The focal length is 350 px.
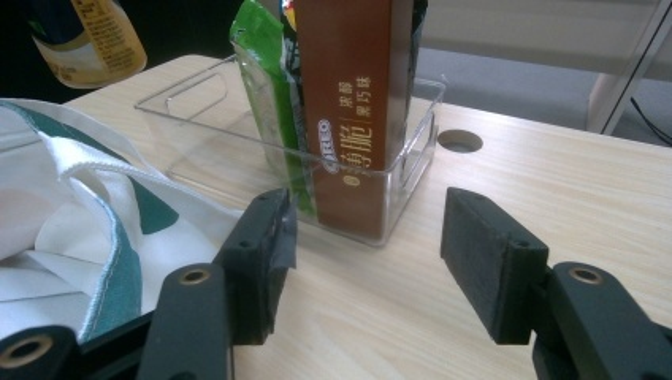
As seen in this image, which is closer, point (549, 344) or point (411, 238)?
point (549, 344)

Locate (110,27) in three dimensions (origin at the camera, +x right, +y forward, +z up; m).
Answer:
(-0.142, 0.216, 0.103)

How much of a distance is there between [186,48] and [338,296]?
1512mm

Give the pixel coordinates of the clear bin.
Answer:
(397, 186)

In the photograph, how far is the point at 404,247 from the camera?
276mm

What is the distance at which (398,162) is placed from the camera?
0.24 m

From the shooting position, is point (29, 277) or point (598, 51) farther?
point (598, 51)

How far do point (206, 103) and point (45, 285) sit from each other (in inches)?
10.56

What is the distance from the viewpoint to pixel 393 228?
0.945 feet

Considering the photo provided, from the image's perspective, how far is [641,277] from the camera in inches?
9.69

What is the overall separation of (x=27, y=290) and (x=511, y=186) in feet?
1.34

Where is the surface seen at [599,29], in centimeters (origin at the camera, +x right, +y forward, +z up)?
(92.3, 119.6, 56.5)

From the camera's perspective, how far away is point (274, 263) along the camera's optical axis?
3.18 inches

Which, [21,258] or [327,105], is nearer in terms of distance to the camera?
[327,105]

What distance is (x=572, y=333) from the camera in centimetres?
5.5

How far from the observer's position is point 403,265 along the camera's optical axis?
263 millimetres

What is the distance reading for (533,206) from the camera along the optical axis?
0.30 m

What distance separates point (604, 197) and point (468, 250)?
1.004 ft
